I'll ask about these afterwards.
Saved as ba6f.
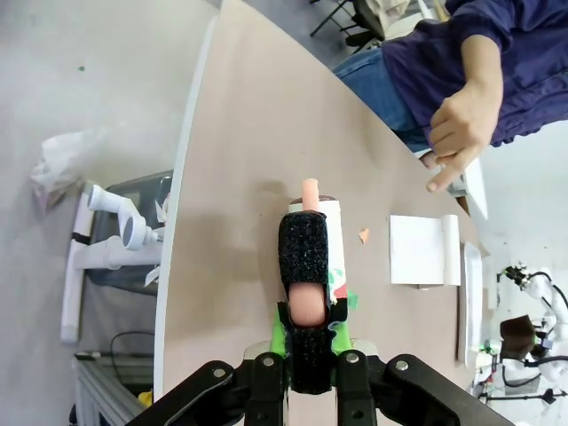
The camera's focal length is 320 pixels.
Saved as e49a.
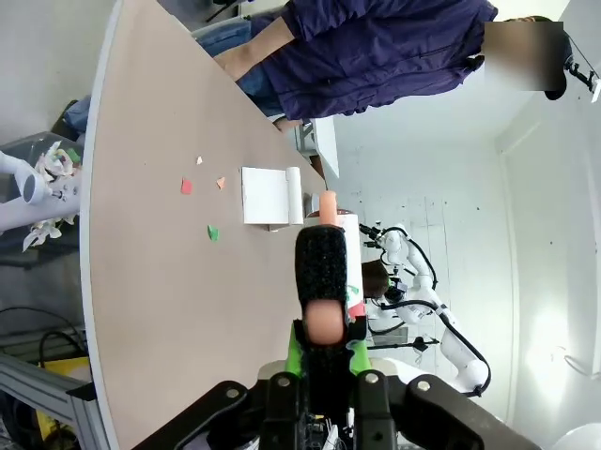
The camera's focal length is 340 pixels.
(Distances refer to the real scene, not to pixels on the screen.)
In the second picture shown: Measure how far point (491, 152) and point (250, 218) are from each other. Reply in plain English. Measured point to point, point (491, 152) and point (250, 218) are 393.1 centimeters apart.
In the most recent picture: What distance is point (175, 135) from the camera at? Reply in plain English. Point (175, 135) sits 39.8 centimeters from the camera.
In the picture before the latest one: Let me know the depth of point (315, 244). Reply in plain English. The estimated depth of point (315, 244) from the camera is 11.5 centimeters.
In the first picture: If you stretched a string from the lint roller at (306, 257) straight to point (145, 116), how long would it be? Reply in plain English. Measured point to point, the lint roller at (306, 257) and point (145, 116) are 118.0 centimeters apart.
